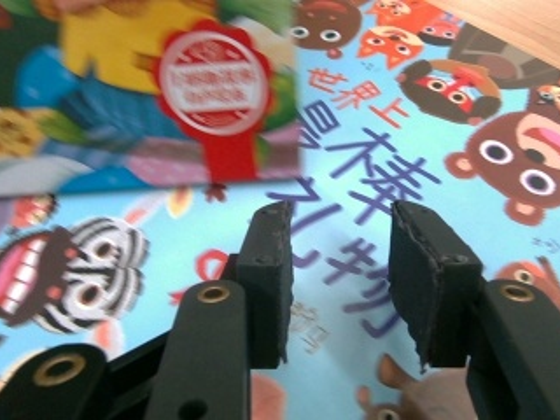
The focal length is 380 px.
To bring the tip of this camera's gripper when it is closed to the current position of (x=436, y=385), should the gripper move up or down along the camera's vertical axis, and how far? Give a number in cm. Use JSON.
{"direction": "down", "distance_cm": 4.0}

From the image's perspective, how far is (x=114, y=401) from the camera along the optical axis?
60 mm

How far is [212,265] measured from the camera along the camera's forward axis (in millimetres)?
124

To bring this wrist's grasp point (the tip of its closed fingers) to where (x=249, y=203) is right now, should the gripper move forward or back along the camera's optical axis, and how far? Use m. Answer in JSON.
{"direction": "forward", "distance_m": 0.024}

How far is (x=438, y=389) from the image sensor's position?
0.097 metres

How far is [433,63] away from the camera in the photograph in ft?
0.555

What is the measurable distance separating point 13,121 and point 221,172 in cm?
6.9

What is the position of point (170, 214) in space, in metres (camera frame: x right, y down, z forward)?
(-0.038, 0.001, 0.136)

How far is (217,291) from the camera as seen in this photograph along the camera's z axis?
6.8 centimetres

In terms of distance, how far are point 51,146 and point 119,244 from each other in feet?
0.135

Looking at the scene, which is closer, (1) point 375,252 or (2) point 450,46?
(1) point 375,252

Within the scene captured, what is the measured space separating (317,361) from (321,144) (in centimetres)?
8.0

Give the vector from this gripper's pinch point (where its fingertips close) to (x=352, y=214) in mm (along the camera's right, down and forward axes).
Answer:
(7, -5, 18)

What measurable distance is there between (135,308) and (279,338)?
0.063 meters

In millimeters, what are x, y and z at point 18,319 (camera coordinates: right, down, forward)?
(-78, 33, 120)

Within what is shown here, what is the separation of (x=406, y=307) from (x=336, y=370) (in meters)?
0.032

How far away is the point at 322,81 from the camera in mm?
169

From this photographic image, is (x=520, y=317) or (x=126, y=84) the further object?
(x=126, y=84)

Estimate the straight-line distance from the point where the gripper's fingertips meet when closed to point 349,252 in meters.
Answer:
0.013

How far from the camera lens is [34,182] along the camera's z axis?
0.142m

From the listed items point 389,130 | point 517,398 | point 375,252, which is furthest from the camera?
point 389,130

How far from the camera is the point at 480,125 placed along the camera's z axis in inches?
5.75

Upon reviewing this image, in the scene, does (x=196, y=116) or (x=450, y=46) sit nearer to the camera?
(x=196, y=116)

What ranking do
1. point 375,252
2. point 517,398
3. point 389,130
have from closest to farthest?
point 517,398
point 375,252
point 389,130

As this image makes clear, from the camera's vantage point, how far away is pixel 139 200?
0.141 meters

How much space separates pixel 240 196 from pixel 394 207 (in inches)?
2.45

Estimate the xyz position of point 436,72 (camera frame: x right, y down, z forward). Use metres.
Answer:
(0.071, -0.062, 0.166)
